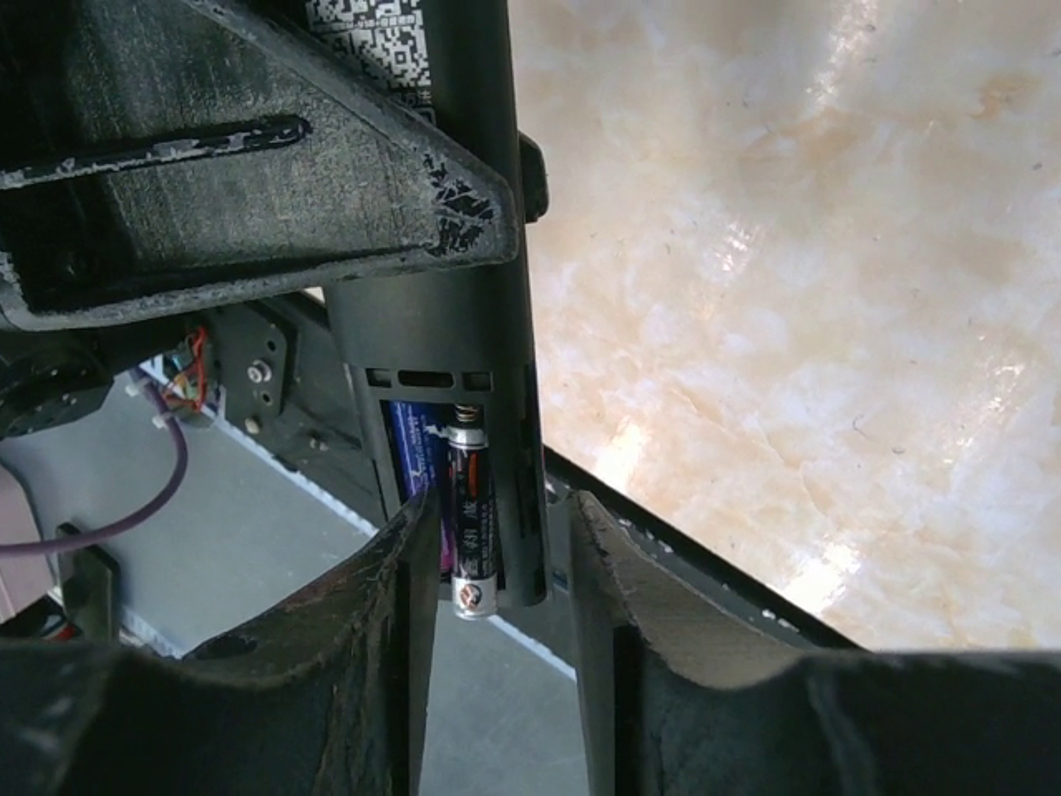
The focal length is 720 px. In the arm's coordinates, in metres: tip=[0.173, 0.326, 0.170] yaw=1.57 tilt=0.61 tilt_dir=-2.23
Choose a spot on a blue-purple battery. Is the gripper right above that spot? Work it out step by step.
Blue-purple battery: at (416, 418)
Spot straight below the gripper: (503, 501)
Offset right in the image ≈ -0.015 m
Offset up in the image ≈ 0.019 m
Image right, in the arm's axes = (cos(yaw), sin(yaw)) = (cos(1.57), sin(1.57)) = (0.001, 1.000)
Image up, in the arm's axes = (-sin(yaw), cos(yaw)) = (-1.000, 0.001)
Move = offset right · image right + offset up · image up = -0.015 · (0.001, 1.000) + 0.019 · (-1.000, 0.001) = (-0.019, -0.015) m
Target = tip + move = (0.173, 0.326) + (-0.019, -0.015) = (0.154, 0.311) m
Distance to move = √((-0.019)² + (-0.015)²) = 0.024 m
Lined up (within 0.02 m)? 0.024 ≥ 0.02, so no
